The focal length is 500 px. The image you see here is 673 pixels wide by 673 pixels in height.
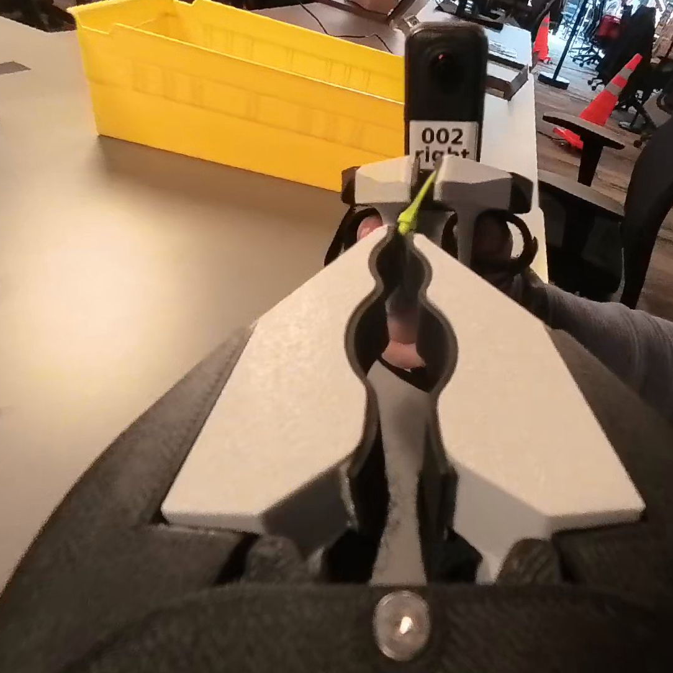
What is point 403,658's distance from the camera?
0.174 feet

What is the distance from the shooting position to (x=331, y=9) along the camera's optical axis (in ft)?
4.92

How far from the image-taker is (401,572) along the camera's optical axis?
22.5 centimetres

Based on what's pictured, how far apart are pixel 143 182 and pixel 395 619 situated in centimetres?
43.6

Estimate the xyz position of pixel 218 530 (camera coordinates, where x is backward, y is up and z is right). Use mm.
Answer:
(-69, -23, -14)

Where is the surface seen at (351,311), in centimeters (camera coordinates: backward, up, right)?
(-10.1, 0.6, 0.4)

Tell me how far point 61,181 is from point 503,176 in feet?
1.17

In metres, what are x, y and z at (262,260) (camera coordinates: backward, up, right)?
(-0.377, 0.060, -0.051)

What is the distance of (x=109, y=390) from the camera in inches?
10.61

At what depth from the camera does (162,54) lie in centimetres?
40.8

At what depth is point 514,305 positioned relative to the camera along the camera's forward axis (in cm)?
9.8

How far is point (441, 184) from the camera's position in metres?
0.14

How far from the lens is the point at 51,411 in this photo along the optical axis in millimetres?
256

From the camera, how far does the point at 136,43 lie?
40.5 cm
